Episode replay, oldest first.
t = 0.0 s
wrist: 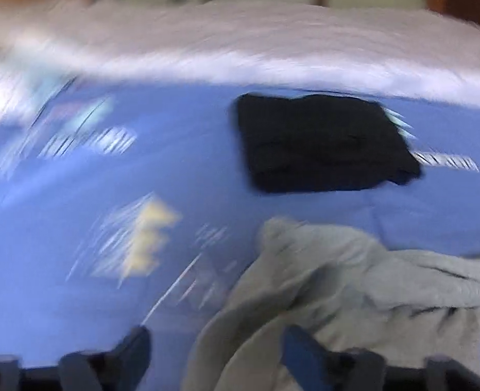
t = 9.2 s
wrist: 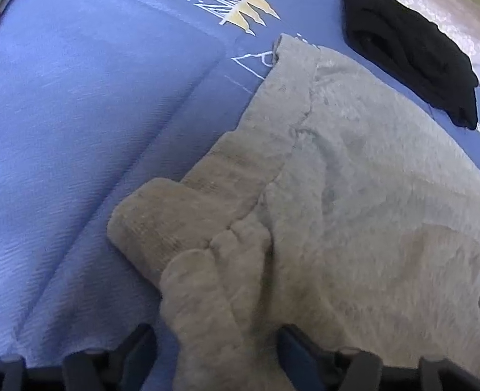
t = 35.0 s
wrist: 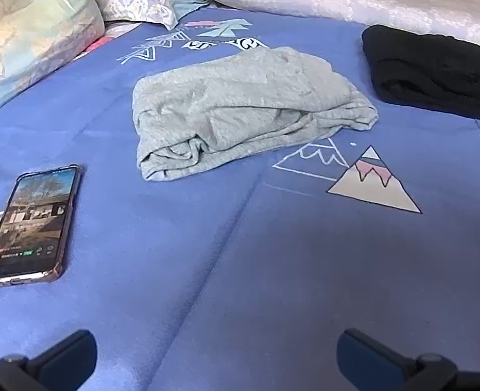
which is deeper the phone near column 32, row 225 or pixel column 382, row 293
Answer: the phone near column 32, row 225
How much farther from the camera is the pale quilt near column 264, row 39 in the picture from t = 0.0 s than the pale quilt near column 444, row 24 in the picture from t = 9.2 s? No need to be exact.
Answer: 22 cm
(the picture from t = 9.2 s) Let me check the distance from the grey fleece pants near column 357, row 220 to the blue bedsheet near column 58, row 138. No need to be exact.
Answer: about 17 cm
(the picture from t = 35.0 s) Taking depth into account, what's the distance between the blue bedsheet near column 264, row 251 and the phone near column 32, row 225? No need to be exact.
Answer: about 19 cm
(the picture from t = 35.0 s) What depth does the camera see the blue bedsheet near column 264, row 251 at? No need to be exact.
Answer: about 27 cm
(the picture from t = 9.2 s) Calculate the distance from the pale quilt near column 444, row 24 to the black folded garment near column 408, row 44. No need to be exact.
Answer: about 39 cm
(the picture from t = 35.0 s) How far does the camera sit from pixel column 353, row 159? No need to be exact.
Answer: about 36 cm
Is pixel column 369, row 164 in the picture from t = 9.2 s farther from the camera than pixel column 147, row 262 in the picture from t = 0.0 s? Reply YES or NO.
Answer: NO
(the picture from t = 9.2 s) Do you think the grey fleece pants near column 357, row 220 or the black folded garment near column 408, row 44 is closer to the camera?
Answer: the grey fleece pants
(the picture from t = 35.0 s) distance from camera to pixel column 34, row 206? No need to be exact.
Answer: about 31 cm
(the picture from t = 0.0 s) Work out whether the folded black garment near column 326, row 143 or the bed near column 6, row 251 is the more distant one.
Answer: the folded black garment
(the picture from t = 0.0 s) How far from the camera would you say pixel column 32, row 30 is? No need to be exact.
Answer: about 83 cm
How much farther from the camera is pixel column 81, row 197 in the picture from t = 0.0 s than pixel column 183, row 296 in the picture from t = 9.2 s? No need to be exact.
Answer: 32 cm
